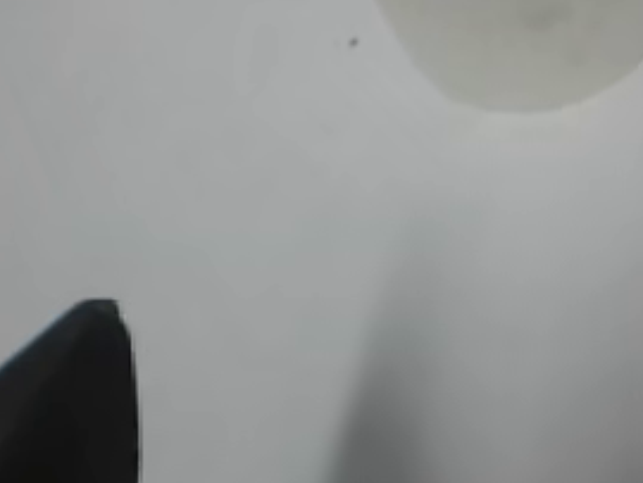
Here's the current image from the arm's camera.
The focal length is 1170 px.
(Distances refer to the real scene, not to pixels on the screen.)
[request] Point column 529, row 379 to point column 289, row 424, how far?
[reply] 38mm
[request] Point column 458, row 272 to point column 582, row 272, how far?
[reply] 20mm
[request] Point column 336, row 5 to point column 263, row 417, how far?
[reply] 88mm
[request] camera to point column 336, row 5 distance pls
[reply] 234mm
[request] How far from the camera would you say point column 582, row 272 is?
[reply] 185mm
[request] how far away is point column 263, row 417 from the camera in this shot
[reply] 189mm
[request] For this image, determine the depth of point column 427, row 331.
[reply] 188mm
